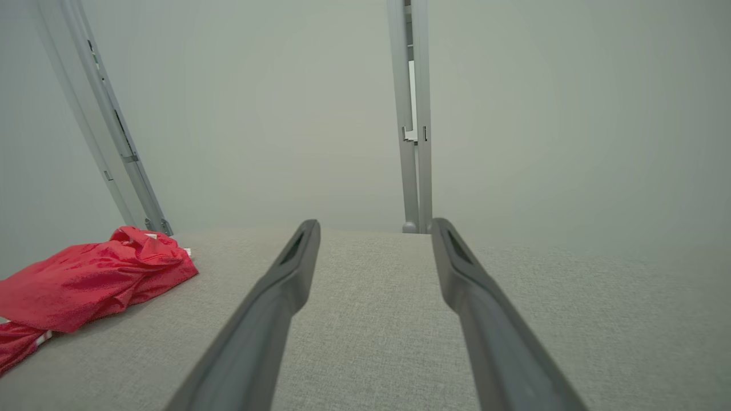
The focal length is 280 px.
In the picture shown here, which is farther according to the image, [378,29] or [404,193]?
[404,193]

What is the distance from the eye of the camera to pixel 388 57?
0.648 meters

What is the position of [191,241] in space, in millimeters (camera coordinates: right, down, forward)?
(-352, 75, 563)

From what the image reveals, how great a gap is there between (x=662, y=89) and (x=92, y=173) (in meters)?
1.544

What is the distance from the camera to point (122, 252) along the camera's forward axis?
14.82 inches

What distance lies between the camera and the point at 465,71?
1.981 feet

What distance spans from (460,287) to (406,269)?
0.986 ft

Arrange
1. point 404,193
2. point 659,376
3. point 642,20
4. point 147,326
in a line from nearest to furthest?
point 659,376
point 147,326
point 642,20
point 404,193

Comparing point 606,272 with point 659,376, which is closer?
point 659,376

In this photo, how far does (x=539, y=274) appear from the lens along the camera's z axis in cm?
33.7

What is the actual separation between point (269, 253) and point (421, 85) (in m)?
0.488

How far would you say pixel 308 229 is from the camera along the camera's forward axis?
0.104 metres

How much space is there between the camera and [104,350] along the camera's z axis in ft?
1.008

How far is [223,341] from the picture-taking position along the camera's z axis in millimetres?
63

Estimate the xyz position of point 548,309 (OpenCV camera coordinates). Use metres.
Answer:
(0.186, 0.108, 0.284)

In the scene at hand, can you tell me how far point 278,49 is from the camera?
71.7 centimetres

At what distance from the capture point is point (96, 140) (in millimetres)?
929

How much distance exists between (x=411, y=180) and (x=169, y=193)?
92.1cm

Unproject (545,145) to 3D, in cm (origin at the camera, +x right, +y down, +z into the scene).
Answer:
(39.0, -12.7, 60.6)

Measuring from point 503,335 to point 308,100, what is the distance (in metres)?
0.773

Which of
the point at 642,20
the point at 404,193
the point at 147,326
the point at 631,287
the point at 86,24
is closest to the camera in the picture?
the point at 631,287

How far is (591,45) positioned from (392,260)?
556 mm

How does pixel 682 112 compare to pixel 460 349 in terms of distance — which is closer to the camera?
pixel 460 349
